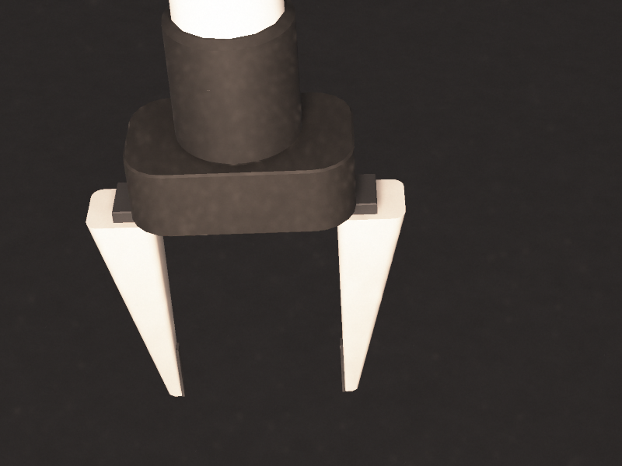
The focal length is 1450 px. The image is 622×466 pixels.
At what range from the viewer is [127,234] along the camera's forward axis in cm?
63.0

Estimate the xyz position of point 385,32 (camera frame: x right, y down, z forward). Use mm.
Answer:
(201, -543, 3920)

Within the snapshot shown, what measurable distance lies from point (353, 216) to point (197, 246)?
2304 millimetres

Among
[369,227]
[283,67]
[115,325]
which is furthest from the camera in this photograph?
[115,325]

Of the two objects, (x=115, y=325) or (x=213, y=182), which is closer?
(x=213, y=182)

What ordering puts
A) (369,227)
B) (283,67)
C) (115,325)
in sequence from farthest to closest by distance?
(115,325)
(369,227)
(283,67)

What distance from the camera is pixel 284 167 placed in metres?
0.591

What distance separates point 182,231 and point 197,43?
0.088m

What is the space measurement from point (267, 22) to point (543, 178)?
104.49 inches

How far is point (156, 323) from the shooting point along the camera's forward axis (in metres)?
0.670

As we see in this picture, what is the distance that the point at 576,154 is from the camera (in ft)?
10.711

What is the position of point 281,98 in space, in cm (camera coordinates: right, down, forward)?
(-1.2, -5.4, 58.1)

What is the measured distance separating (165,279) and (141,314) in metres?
0.020

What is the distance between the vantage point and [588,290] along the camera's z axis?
275.8 cm

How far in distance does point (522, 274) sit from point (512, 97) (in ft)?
2.758

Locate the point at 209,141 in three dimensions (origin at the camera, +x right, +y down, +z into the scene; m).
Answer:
(-0.041, -0.037, 0.585)

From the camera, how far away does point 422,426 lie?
239.0 cm

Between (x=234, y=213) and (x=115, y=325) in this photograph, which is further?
(x=115, y=325)

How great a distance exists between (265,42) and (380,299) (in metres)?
0.152

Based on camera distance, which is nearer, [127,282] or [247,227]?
[247,227]

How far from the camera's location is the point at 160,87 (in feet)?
11.844

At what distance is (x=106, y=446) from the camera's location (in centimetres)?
235.0

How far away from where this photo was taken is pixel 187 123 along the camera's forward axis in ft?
1.925
